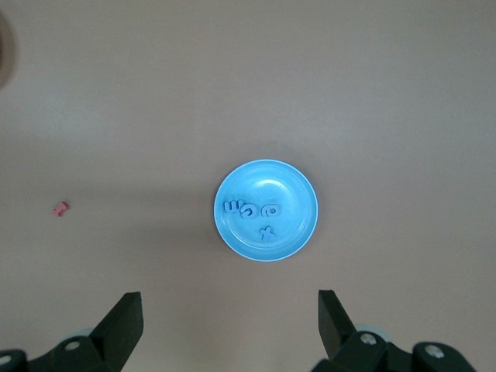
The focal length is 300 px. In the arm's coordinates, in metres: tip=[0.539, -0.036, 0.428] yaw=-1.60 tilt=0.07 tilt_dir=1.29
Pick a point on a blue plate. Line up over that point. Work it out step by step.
Blue plate: at (266, 207)
Going straight down, the gripper lands at: (256, 196)
Gap right in the picture ≈ 0.019 m
Gap up in the picture ≈ -0.021 m
Picture right, in the arm's axes = (cos(yaw), sin(yaw)) = (cos(-1.60), sin(-1.60)) = (-0.029, -1.000)
Picture up, in the arm's axes = (-sin(yaw), cos(yaw)) = (1.000, -0.029)
Move = gap right · picture right + gap up · picture up = 0.019 · (-0.029, -1.000) + (-0.021) · (1.000, -0.029) = (-0.022, -0.018) m
Target = tip + move = (0.539, -0.036) + (-0.022, -0.018) = (0.517, -0.054) m
Distance to move = √((-0.022)² + (-0.018)²) = 0.028 m
Lined up already (within 0.02 m)? 0.028 ≥ 0.02, so no
